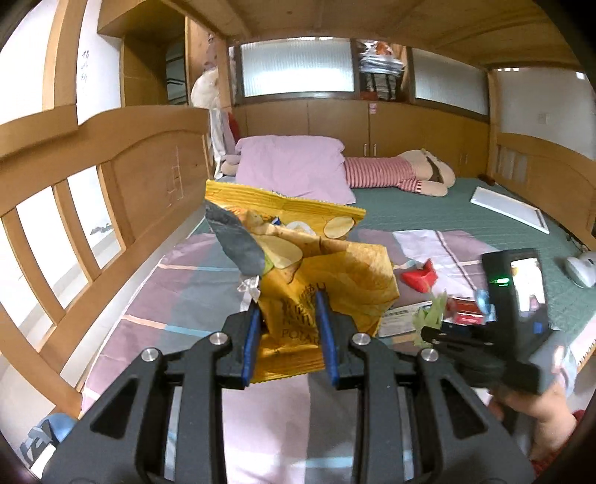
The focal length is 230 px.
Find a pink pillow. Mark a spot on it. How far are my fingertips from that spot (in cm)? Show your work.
Where the fingertips would meet: at (288, 299), depth ≈ 13.1 cm
Pink pillow: at (305, 167), depth ≈ 93.1 cm
Ahead = object depth − fingertip depth = 93.1 − 13.1 = 80.0 cm
Right of the fingertips ≈ 6.8 cm
Down from the fingertips ≈ -33.8 cm
Distance = √(ahead² + right² + down²) = √(80.0² + 6.8² + (-33.8)²) = 87.1 cm
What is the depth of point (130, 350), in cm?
32.3
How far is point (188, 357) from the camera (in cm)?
6.4
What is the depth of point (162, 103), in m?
2.150
